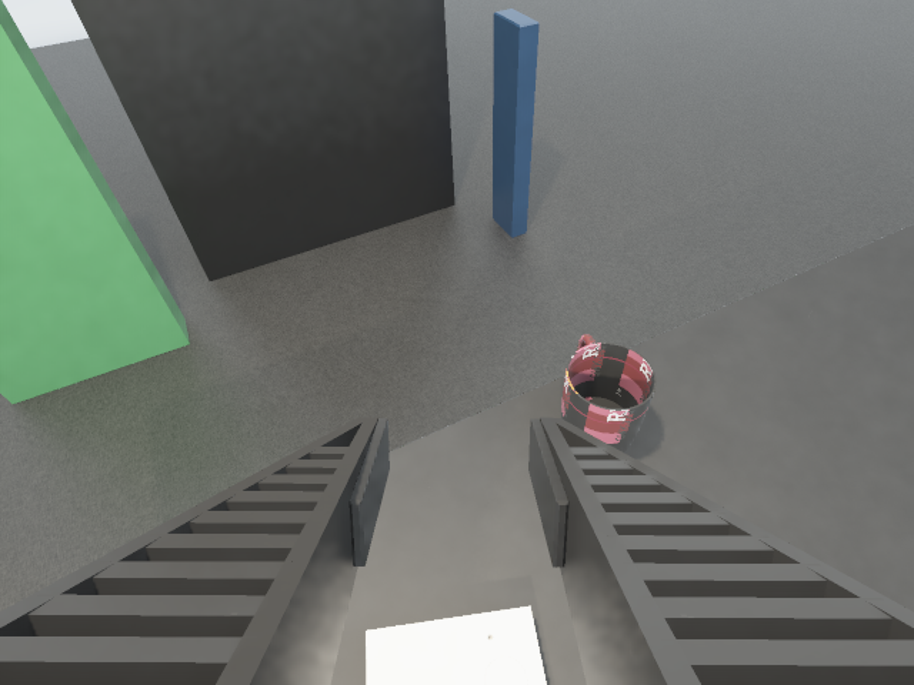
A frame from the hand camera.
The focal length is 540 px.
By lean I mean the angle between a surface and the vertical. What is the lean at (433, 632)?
90°
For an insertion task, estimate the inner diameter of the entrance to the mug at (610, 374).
3 inches
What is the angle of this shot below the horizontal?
47°
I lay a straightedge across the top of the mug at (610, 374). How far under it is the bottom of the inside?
3 inches
